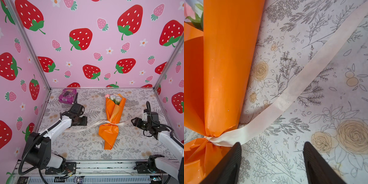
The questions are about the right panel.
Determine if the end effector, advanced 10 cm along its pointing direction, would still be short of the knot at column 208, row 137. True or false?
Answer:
False.
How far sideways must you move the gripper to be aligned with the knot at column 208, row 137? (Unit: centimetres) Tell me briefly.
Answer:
Best guess: 12.1 cm left.
